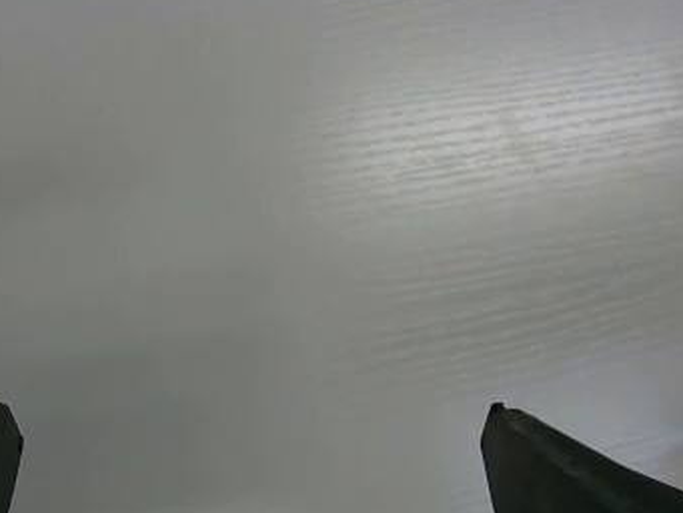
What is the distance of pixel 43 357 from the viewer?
0.944ft

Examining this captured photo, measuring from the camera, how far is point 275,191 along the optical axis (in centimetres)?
29.5

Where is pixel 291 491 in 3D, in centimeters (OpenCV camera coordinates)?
(-2.0, 9.4, 30.6)

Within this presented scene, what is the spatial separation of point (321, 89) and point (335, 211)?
4.5cm

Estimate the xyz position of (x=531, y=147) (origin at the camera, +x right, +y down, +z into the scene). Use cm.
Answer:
(7.1, -4.1, 30.7)

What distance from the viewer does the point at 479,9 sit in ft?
0.986

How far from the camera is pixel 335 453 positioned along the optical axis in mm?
307

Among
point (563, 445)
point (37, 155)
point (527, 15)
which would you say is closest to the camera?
point (563, 445)

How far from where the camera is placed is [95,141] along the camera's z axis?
0.285m

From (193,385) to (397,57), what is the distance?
14.5 centimetres

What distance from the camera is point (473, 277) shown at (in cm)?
30.9

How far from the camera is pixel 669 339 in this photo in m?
0.322

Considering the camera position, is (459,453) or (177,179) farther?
(459,453)

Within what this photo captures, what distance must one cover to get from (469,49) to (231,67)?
0.088m

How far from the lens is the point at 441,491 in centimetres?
31.4

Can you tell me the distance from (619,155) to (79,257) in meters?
0.209

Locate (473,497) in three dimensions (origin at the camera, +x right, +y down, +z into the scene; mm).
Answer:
(54, 98, 316)

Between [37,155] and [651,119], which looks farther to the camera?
[651,119]

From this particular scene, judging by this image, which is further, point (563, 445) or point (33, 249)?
point (33, 249)

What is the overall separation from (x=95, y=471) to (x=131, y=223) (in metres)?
0.098

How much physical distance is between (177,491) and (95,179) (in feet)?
0.408

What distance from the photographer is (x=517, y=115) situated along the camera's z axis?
1.003 feet

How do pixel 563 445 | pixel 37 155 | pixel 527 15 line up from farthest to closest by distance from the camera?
pixel 527 15 → pixel 37 155 → pixel 563 445
